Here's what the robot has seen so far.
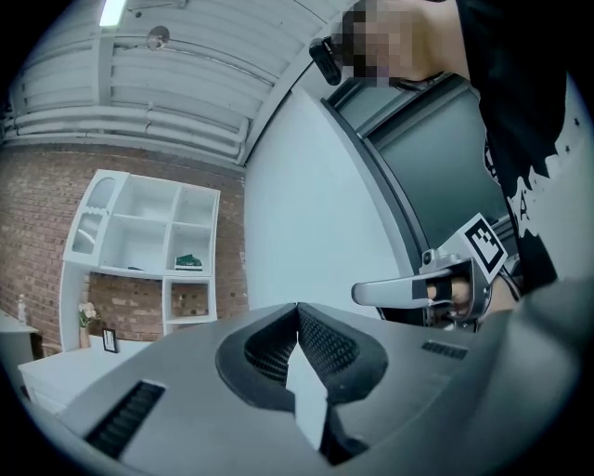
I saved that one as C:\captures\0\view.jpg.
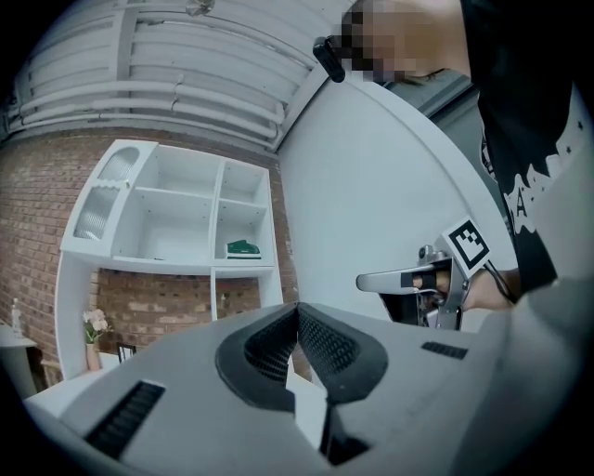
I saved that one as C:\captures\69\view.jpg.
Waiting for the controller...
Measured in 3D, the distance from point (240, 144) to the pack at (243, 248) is 123.9 cm.
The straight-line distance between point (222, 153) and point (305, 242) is 110.5 cm.
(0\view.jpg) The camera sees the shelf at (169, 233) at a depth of 66.3 cm.
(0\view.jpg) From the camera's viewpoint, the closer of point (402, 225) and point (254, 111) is point (402, 225).
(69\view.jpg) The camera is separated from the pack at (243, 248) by 62.0 cm.
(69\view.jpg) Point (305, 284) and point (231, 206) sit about 69.4 cm from each other.
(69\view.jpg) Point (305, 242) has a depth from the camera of 99.5 cm.
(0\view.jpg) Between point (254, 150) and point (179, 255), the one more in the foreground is point (179, 255).
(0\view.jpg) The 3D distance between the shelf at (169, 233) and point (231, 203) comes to 75.5 cm.
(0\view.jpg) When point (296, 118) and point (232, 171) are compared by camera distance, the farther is point (232, 171).
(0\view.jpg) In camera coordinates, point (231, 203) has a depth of 134.6 cm.
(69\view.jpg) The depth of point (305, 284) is 95.1 cm.
